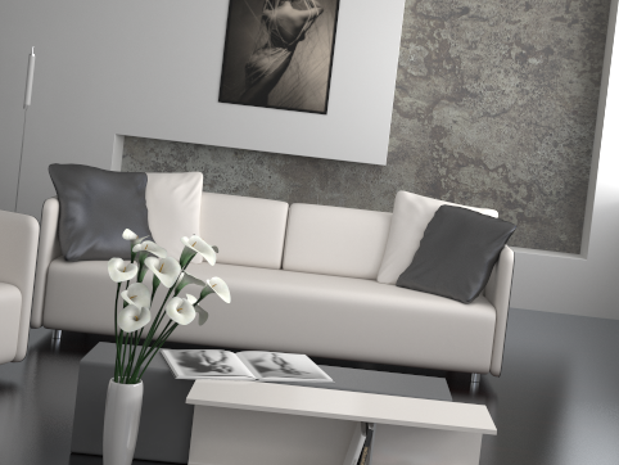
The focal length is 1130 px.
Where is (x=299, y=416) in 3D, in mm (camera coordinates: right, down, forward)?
(-28, 612, 3854)

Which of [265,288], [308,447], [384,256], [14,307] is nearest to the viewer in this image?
[308,447]

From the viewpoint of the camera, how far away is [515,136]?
7.89 metres

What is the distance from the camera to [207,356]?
4064 millimetres

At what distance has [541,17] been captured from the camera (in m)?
7.78

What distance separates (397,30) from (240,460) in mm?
4356

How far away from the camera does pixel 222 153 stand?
804cm

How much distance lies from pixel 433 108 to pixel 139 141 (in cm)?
209

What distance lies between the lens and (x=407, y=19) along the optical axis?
7.85 metres

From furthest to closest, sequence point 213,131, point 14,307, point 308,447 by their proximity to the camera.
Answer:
point 213,131, point 14,307, point 308,447

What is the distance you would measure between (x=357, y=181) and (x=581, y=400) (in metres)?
3.04

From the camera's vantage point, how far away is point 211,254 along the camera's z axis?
143 inches

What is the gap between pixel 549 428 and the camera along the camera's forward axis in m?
4.81

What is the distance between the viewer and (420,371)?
18.4ft

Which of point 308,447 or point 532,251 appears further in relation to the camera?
point 532,251

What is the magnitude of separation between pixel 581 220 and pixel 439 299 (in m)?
2.84

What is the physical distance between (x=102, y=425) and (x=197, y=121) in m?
4.08

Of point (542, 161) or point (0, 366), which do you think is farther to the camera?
point (542, 161)

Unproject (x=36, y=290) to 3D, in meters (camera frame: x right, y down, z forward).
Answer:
(-1.26, 0.26, 5.41)

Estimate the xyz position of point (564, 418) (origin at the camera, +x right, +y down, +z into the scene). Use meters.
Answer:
(1.13, 0.82, 5.00)

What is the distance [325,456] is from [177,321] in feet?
2.60

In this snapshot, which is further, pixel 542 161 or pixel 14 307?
pixel 542 161

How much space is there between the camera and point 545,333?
6.94m
